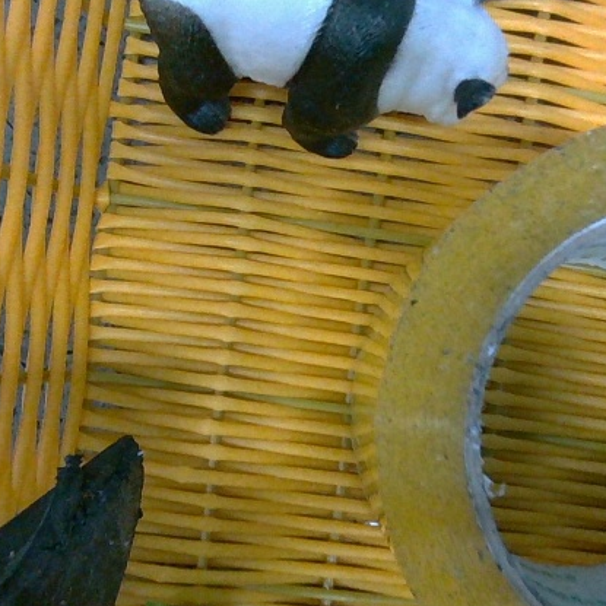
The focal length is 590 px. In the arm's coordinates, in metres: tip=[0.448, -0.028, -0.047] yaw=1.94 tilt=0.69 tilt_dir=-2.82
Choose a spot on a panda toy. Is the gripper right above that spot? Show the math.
Panda toy: pixel (327, 54)
Where the gripper would land: (385, 459)
Offset right in the image ≈ -0.011 m
Offset up in the image ≈ 0.073 m
Image right, in the arm's axes = (cos(yaw), sin(yaw)) = (cos(1.94), sin(1.94)) = (-0.361, 0.933)
Image up, in the arm's axes = (-sin(yaw), cos(yaw)) = (-0.933, -0.361)
Move = offset right × image right + offset up × image up = -0.011 × (-0.361, 0.933) + 0.073 × (-0.933, -0.361) = (-0.064, -0.037) m
New position = tip + move = (0.448, -0.028) + (-0.064, -0.037) = (0.384, -0.065) m
Length of the move = √((-0.064)² + (-0.037)²) = 0.074 m
Lined up (within 0.02 m)? 0.074 ≥ 0.02, so no
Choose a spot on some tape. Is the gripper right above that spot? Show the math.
Tape: pixel (437, 434)
Where the gripper would land: (385, 459)
Offset right in the image ≈ 0.007 m
Offset up in the image ≈ 0.005 m
Image right, in the arm's axes = (cos(yaw), sin(yaw)) = (cos(1.94), sin(1.94)) = (-0.361, 0.933)
Image up, in the arm's axes = (-sin(yaw), cos(yaw)) = (-0.933, -0.361)
Move = offset right × image right + offset up × image up = 0.007 × (-0.361, 0.933) + 0.005 × (-0.933, -0.361) = (-0.007, 0.005) m
New position = tip + move = (0.448, -0.028) + (-0.007, 0.005) = (0.441, -0.023) m
Length of the move = √((-0.007)² + 0.005²) = 0.009 m
Lined up (within 0.02 m)? 0.009 < 0.02, so yes
